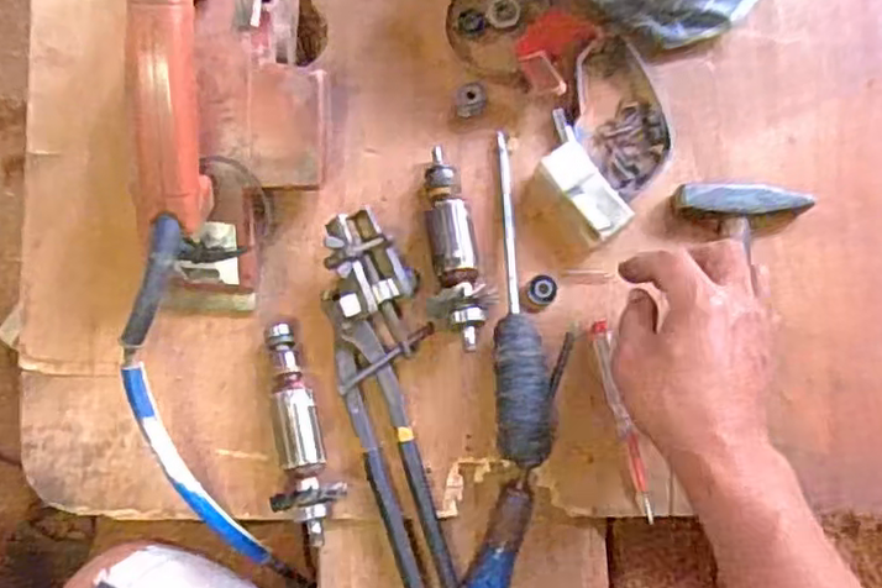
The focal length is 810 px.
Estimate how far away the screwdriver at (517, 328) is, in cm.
54.4
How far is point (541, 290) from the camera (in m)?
0.555
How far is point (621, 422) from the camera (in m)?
0.547
